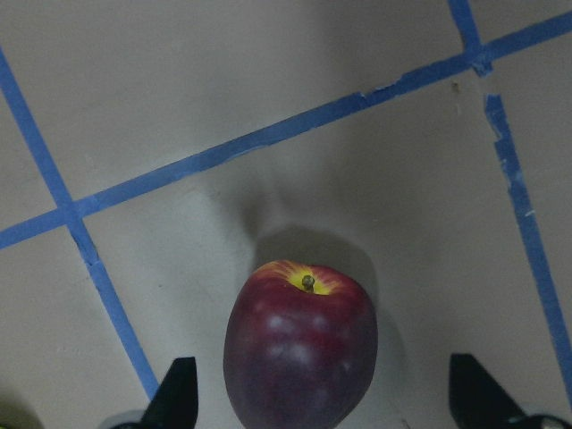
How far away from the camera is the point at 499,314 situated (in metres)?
0.241

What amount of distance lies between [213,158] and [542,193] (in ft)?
0.596

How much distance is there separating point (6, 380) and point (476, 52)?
33.3cm

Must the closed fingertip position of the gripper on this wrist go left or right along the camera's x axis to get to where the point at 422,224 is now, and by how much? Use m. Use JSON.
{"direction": "right", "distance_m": 0.063}

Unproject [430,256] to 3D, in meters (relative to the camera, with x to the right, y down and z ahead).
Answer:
(0.081, 0.023, 0.236)

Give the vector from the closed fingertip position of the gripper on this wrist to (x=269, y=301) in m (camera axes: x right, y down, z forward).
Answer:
(-0.021, -0.019, 0.027)

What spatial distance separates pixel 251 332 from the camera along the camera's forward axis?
183 millimetres

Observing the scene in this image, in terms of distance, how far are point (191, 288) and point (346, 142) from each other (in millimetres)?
121

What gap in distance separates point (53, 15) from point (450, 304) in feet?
0.880

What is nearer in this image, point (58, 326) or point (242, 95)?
point (242, 95)

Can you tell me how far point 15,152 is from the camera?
0.228 m

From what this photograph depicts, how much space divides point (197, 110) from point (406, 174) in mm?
118

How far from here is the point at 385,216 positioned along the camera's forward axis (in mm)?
232

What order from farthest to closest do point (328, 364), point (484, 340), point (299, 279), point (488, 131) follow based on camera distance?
point (484, 340)
point (488, 131)
point (299, 279)
point (328, 364)

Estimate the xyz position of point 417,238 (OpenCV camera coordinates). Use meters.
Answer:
(0.073, 0.012, 0.234)

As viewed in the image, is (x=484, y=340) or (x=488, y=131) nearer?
(x=488, y=131)

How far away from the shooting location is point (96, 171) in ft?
0.753

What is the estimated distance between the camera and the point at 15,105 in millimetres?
223

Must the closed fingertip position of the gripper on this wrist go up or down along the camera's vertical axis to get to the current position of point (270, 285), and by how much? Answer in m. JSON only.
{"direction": "up", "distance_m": 0.025}

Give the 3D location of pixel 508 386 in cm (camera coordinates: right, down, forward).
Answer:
(13.4, 10.3, 25.0)

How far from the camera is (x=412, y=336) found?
0.805ft

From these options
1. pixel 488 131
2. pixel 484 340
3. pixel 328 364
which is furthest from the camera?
pixel 484 340

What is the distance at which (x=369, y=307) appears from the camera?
0.208 metres

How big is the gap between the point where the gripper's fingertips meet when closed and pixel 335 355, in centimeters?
2.3

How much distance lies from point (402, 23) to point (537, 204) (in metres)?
0.123

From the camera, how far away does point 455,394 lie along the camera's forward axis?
0.140m
